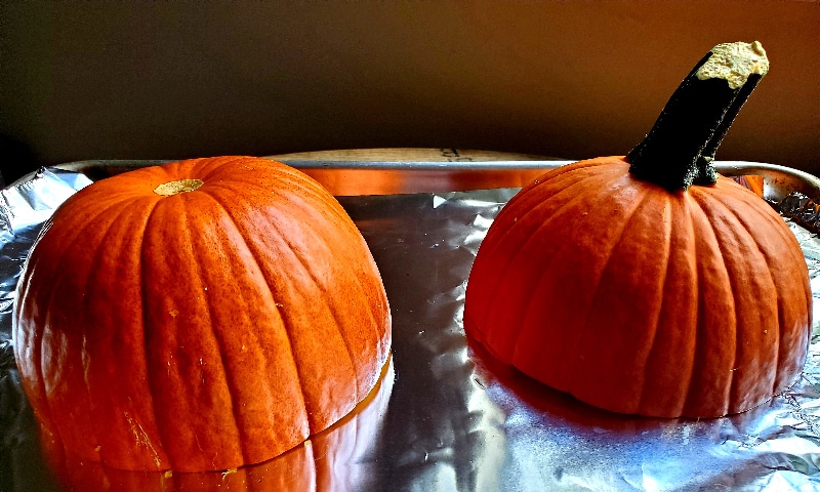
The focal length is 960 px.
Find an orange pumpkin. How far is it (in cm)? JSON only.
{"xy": [198, 317], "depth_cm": 42.6}
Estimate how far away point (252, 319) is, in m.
0.433
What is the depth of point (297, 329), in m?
0.445
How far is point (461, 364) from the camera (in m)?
0.536
